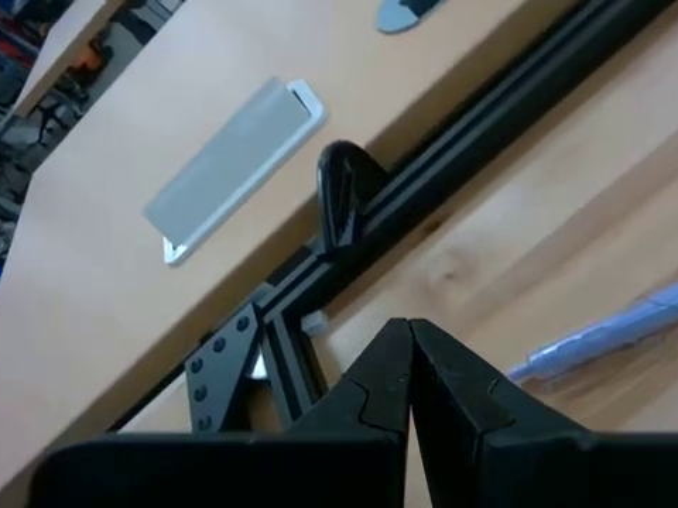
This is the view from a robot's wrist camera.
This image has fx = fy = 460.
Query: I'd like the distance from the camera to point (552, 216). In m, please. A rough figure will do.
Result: 0.19 meters
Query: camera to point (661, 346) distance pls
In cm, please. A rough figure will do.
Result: 14 centimeters
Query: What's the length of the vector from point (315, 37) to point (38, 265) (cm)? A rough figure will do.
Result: 47 centimeters
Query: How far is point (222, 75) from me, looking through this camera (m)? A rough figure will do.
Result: 0.52 meters
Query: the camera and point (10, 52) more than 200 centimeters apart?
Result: yes
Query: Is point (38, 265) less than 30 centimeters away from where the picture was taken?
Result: no
